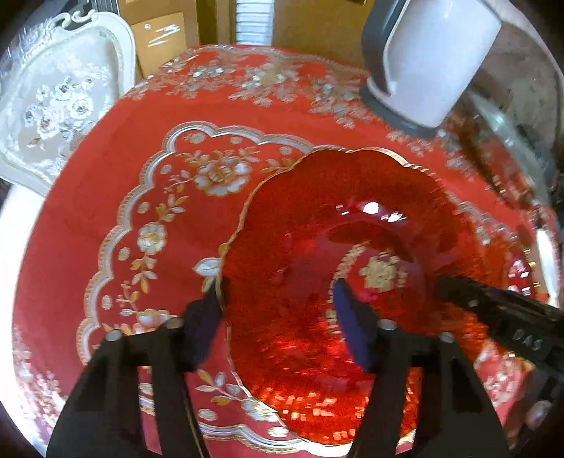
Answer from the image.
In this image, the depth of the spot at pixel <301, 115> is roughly 226 mm.
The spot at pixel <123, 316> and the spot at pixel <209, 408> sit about 94 mm from each other.
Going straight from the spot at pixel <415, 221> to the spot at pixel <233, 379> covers 187 mm.
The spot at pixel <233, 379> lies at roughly 120 mm from the camera.
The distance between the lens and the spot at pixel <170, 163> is 185 mm.
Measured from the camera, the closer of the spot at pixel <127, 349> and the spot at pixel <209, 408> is the spot at pixel <127, 349>.
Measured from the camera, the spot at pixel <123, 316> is 127 mm away.
